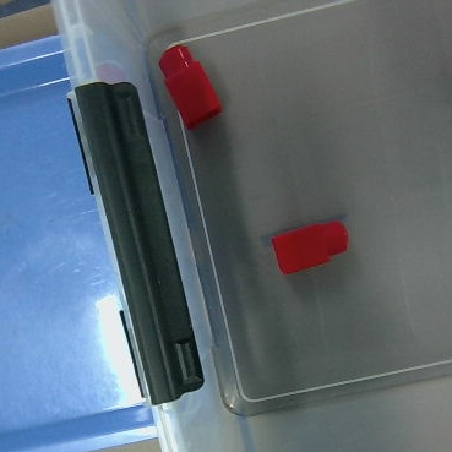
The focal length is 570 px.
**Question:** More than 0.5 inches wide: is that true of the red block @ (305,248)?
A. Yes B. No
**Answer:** A. Yes

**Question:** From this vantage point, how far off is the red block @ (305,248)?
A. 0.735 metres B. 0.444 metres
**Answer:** B. 0.444 metres

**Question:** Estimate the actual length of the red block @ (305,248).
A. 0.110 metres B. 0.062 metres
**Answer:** B. 0.062 metres

